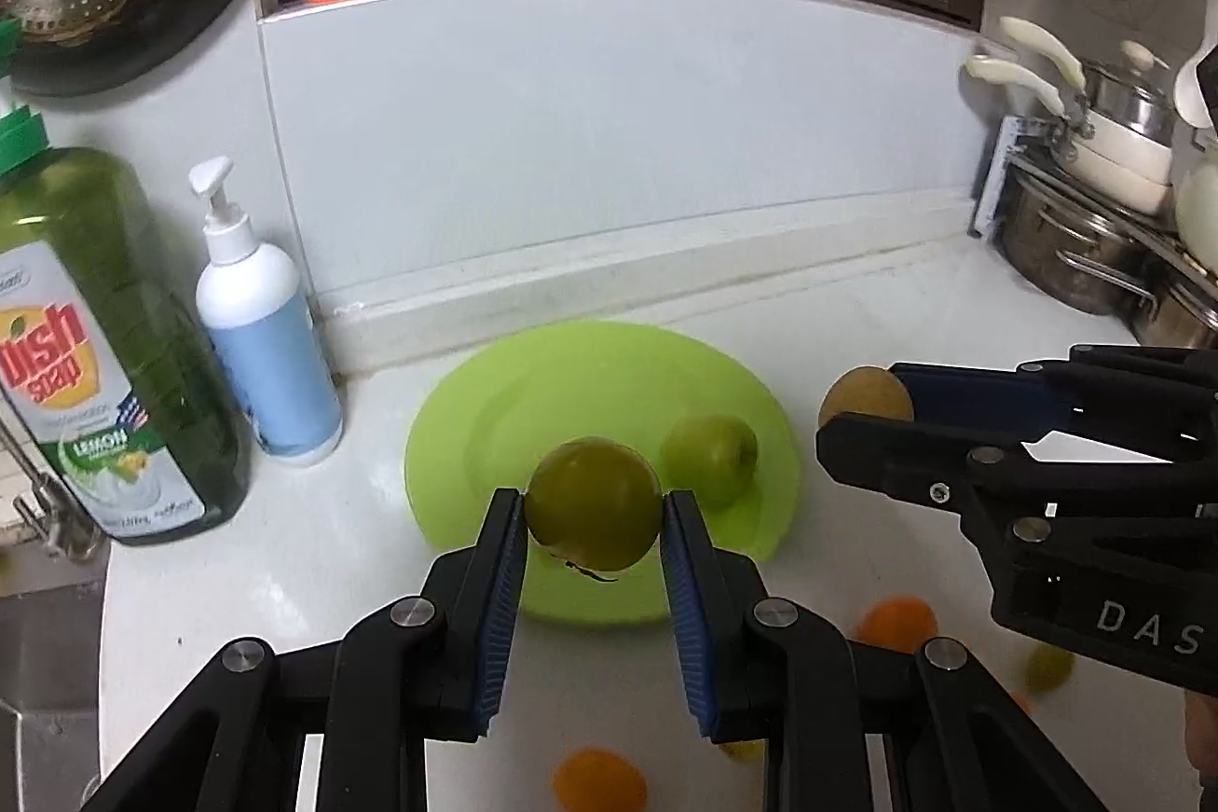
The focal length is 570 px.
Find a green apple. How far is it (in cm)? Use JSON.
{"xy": [710, 458], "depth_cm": 27.3}
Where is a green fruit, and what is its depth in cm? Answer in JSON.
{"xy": [594, 502], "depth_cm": 11.0}
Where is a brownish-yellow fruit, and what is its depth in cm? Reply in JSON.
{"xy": [864, 394], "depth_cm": 13.8}
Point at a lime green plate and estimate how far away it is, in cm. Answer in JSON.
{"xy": [487, 399], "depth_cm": 35.1}
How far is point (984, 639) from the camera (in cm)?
22.5
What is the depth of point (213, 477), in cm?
26.7
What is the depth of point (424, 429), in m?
0.322
